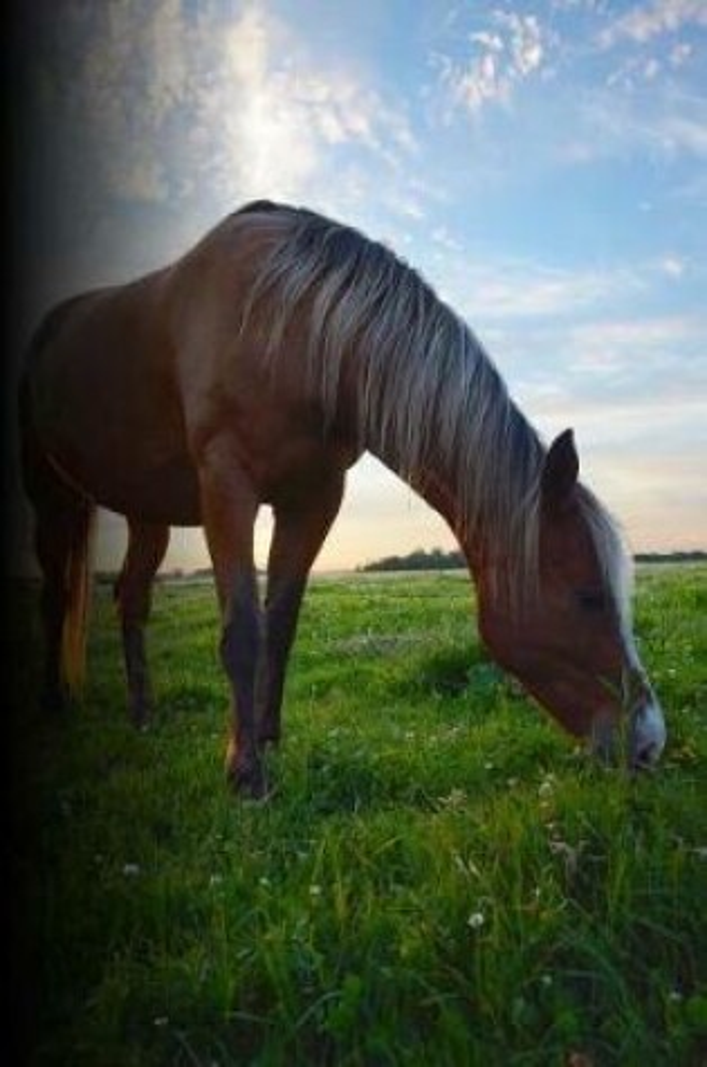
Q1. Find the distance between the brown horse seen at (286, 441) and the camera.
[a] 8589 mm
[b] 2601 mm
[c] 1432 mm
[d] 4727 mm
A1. [d] 4727 mm

